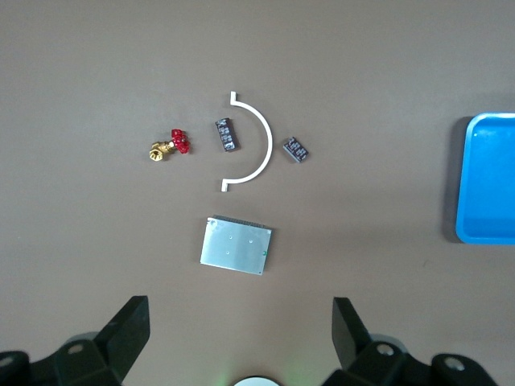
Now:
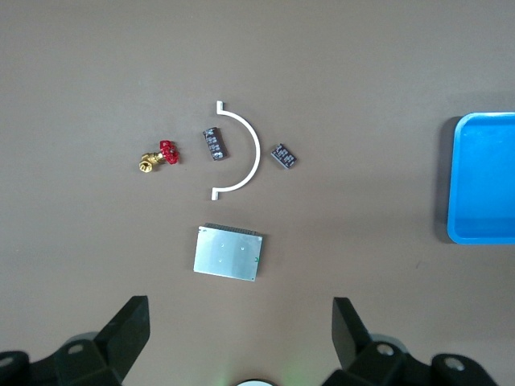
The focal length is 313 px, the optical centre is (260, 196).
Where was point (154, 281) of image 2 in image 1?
[158, 272]
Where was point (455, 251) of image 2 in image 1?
[463, 251]
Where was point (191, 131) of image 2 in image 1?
[203, 121]
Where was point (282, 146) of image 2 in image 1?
[295, 140]
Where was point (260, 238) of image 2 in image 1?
[269, 231]
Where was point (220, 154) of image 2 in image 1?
[231, 145]
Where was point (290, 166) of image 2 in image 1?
[301, 160]
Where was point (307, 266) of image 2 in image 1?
[315, 262]
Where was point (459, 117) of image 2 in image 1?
[471, 117]
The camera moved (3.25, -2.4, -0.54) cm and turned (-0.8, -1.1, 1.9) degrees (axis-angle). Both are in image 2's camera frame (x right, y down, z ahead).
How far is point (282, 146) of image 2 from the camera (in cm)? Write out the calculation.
In image 1: (295, 140)
Lens distortion: small
With the camera's turn undone = (295, 140) rotated by (0.8, 1.1, -1.9) degrees = (299, 134)
Parallax in x = 299 - 282 = 17 px
Pixels from centre = 299 - 260 = 39 px
Depth = (focal length × move right - pixels from centre × move ahead) / parallax = (313 × 3.25 - 39 × (-0.54)) / 17 = (1017.25 - (-21.06)) / 17 = 1038.31 / 17 = 61.1 cm
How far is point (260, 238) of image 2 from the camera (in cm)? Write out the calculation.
In image 1: (269, 231)
Lens distortion: small
With the camera's turn undone = (269, 231) rotated by (0.8, 1.1, -1.9) degrees = (276, 226)
Parallax in x = 276 - 260 = 16 px
Pixels from centre = 276 - 260 = 16 px
Depth = (focal length × move right - pixels from centre × move ahead) / parallax = (313 × 3.25 - 16 × (-0.54)) / 16 = (1017.25 - (-8.64)) / 16 = 1025.89 / 16 = 64.1 cm
